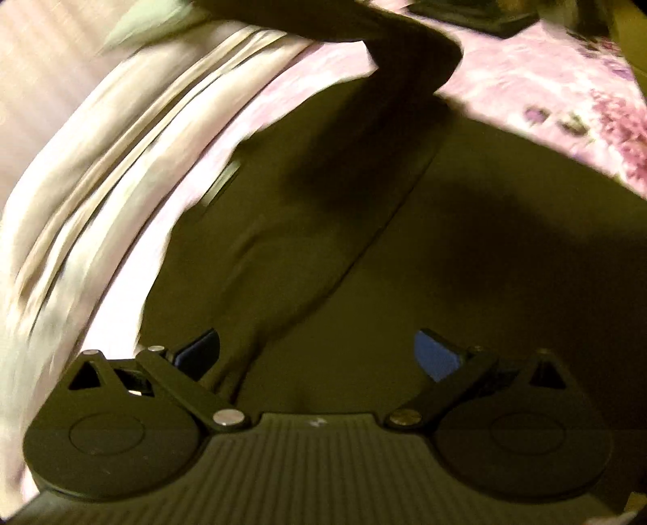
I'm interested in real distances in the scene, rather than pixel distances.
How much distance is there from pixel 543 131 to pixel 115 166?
2.005 feet

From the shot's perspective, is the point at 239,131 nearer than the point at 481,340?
No

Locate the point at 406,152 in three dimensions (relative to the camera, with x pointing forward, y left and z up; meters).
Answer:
(0.325, -0.102, 0.124)

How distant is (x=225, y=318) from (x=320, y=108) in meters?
0.316

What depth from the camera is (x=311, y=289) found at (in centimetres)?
28.3

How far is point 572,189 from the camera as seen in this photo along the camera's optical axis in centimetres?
24.4

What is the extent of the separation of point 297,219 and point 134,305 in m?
0.258

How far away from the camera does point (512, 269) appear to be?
23.7cm

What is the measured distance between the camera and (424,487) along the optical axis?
4.0cm

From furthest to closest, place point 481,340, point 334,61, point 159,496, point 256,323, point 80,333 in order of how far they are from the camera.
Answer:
point 334,61 → point 80,333 → point 256,323 → point 481,340 → point 159,496

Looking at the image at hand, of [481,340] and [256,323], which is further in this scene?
[256,323]

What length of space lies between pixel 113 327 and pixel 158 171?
9.61 inches

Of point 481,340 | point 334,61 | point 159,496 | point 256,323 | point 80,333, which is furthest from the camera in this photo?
point 334,61

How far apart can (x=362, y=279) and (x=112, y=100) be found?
0.477 metres

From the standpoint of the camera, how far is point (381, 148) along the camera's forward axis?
33.7cm

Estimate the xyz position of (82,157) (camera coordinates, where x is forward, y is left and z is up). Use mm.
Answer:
(333, 352, 154)

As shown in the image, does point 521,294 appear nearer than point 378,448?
No

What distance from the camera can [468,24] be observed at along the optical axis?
0.442 meters

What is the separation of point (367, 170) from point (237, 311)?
0.207 metres

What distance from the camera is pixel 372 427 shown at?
58 mm

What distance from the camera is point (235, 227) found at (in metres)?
0.347

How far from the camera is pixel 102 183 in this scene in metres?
0.362

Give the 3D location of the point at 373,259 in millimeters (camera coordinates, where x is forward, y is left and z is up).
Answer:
(283, -52, 1)
